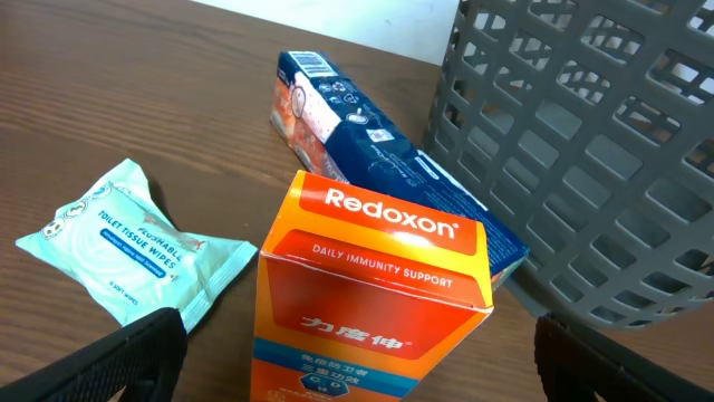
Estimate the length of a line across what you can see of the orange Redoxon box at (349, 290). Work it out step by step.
Real size ≈ 6.9 cm
Endpoints: (258, 285), (491, 299)
Size in pixels = sqrt((491 - 258)^2 + (299 - 285)^2) = 233 px
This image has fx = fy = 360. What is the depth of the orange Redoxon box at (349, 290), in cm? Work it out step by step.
Distance = focal length * real size / size in pixels = 360 * 6.9 / 233 = 10.7 cm
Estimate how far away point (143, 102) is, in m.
0.352
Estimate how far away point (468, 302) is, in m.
0.102
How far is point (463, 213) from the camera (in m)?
0.233
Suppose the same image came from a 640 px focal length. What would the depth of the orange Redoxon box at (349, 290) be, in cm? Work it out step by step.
Distance = focal length * real size / size in pixels = 640 * 6.9 / 233 = 19.0 cm
